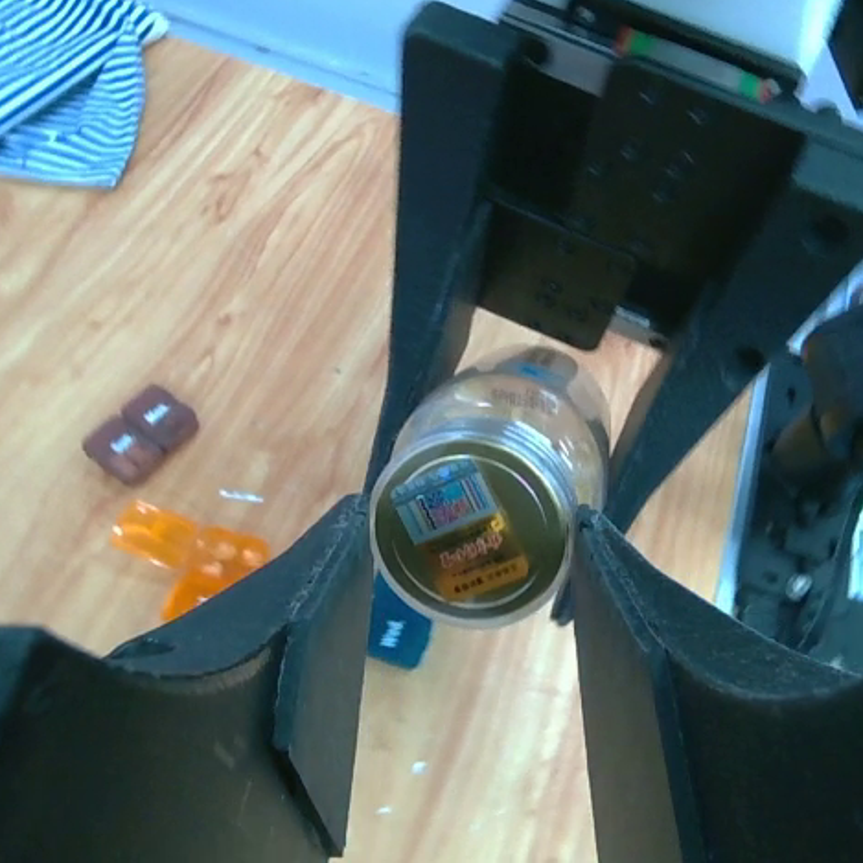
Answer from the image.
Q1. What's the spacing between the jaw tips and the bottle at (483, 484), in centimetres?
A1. 1.9 centimetres

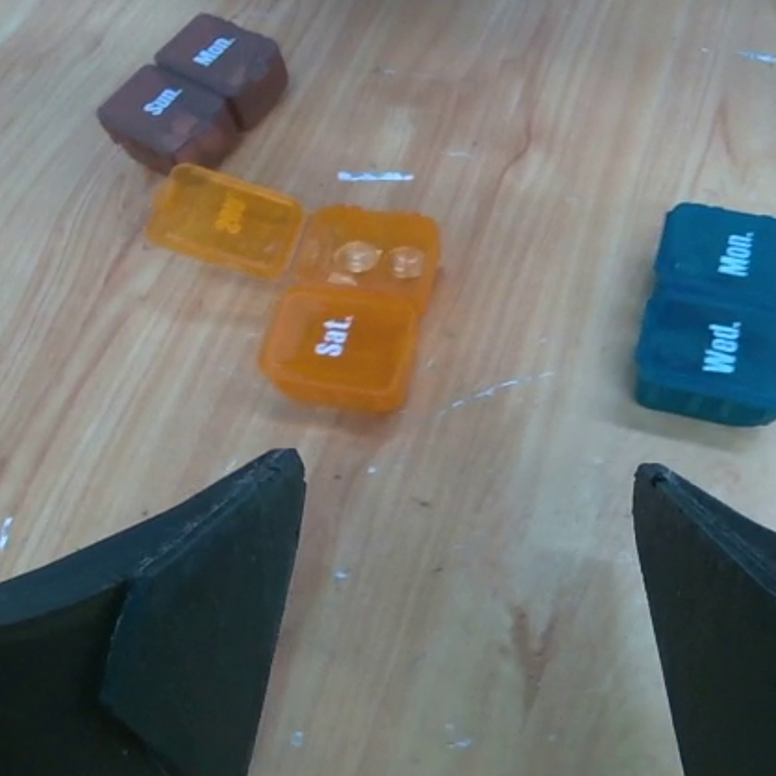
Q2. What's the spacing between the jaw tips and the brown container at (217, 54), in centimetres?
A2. 18.1 centimetres

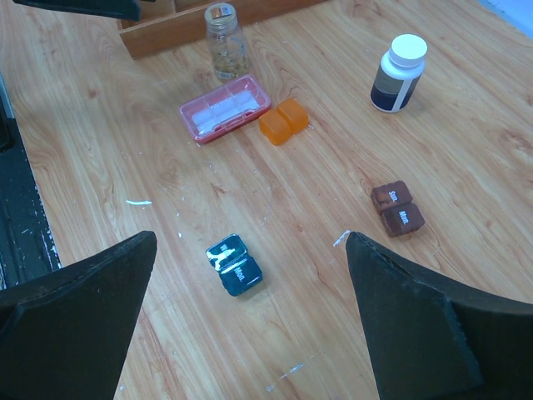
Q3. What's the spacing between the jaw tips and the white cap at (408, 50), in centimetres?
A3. 32.7 centimetres

